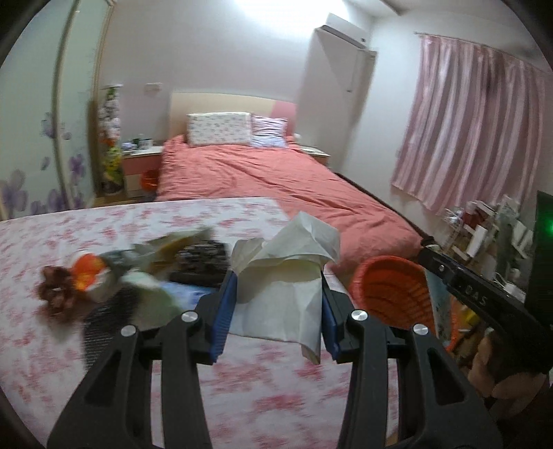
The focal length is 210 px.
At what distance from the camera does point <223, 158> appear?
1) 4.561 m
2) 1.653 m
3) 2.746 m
2) 1.653 m
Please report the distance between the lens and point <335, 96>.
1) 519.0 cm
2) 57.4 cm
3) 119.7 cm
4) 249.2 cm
4) 249.2 cm
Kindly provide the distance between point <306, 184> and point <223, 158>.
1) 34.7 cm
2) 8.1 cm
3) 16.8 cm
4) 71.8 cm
4) 71.8 cm
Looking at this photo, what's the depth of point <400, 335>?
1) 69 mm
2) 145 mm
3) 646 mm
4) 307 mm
1) 69 mm
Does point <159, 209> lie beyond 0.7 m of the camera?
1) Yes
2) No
2) No
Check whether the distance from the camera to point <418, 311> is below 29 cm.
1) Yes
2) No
2) No
